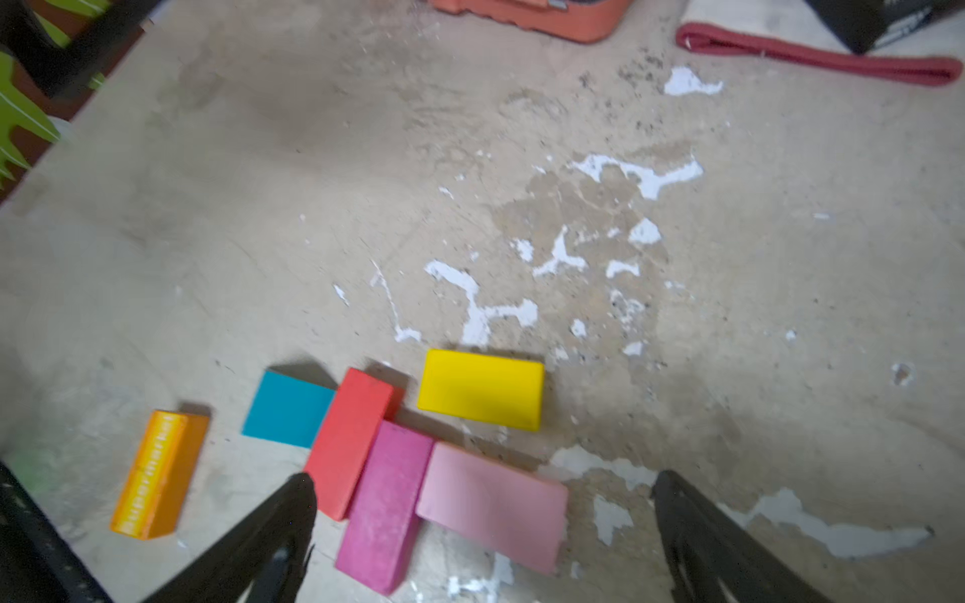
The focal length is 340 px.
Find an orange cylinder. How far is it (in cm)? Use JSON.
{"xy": [156, 475], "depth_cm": 18.4}
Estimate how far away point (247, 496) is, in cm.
18.4
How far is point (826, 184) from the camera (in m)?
0.167
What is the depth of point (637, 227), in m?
0.181
